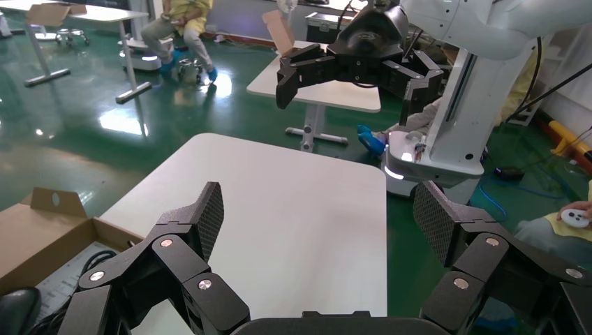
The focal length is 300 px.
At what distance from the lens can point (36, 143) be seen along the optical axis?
2.270m

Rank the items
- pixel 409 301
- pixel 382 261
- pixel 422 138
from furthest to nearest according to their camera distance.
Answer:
pixel 422 138 > pixel 409 301 > pixel 382 261

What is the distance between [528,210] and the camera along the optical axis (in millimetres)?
2167

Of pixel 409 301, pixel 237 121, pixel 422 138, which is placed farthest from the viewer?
pixel 237 121

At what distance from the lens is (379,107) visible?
1336 millimetres

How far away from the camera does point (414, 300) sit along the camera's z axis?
59.33 inches

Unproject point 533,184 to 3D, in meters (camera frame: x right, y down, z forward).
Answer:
(1.943, 0.110, 2.467)

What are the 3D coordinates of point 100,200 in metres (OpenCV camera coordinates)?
(-1.189, 0.178, 1.823)

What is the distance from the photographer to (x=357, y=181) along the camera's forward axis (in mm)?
828

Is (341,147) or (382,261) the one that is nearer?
(382,261)

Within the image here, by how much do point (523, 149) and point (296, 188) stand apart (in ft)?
10.458

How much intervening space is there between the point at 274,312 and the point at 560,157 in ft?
11.647

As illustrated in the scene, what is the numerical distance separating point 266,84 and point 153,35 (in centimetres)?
260.5

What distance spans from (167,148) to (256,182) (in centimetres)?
181.1

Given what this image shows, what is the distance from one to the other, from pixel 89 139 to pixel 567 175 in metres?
4.008

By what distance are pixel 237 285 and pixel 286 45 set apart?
1515mm

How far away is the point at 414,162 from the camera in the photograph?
6.244 feet

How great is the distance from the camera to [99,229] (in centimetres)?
57.8

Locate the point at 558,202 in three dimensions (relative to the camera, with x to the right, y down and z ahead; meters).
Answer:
(1.983, 0.240, 2.283)

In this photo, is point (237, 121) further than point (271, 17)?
Yes

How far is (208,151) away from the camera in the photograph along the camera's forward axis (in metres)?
0.900

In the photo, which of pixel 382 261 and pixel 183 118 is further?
pixel 183 118

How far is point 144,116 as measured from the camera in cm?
276.1
